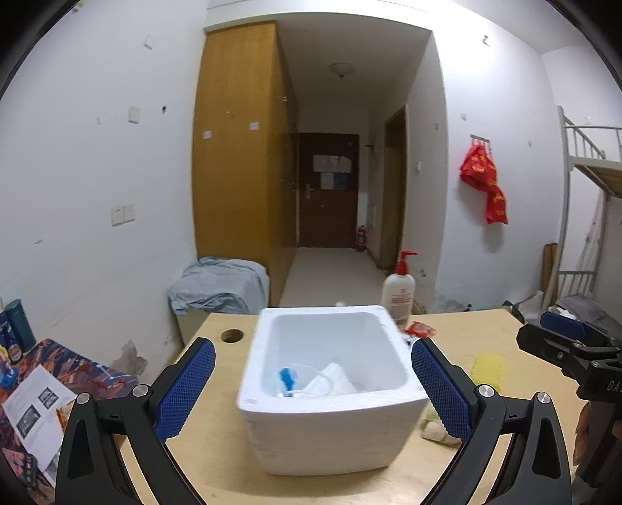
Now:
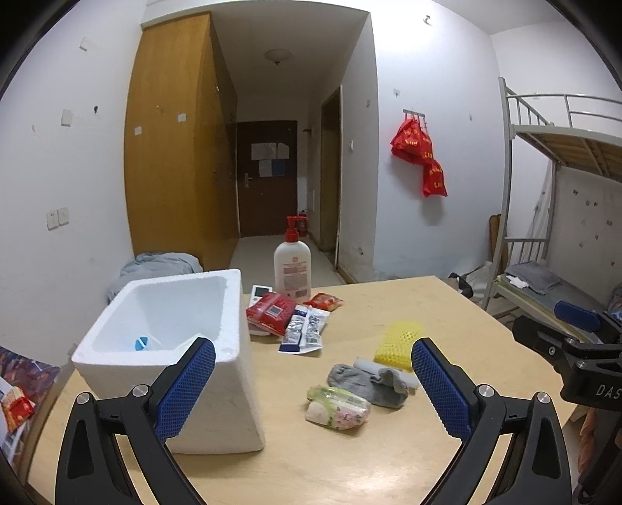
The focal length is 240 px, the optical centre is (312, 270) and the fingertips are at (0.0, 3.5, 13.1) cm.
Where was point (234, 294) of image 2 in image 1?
[395, 333]
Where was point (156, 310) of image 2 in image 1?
[294, 340]
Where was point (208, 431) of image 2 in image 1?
[364, 454]
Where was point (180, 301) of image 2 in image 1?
[323, 332]
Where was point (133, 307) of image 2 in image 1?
[273, 338]
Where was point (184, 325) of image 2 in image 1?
[320, 355]
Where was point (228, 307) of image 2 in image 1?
[399, 347]
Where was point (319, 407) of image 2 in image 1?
[437, 427]
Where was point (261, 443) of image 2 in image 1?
[394, 459]
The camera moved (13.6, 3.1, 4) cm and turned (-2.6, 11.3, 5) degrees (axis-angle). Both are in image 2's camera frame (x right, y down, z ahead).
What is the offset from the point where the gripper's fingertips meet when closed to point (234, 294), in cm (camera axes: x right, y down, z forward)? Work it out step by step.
Match in image 1: (395, 333)
Lens distortion: too large to triangulate
Depth by eye ≈ 25.0 cm
Right of the camera ≈ -8.4 cm
Down from the camera ≈ 2.6 cm
Offset = (right, down, depth) − fingertips = (-8.4, 2.6, 25.0) − (0.0, 3.5, 13.1) = (-8.4, -0.9, 11.9) cm
Between the fingers? no
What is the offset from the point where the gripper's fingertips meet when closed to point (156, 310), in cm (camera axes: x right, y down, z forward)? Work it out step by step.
Match in image 1: (294, 340)
Lens distortion: too large to triangulate
Depth by eye ≈ 27.9 cm
Right of the camera ≈ -21.8 cm
Down from the camera ≈ 5.6 cm
Offset = (right, down, depth) − fingertips = (-21.8, 5.6, 27.9) − (0.0, 3.5, 13.1) = (-21.8, 2.1, 14.8) cm
Between the fingers? no
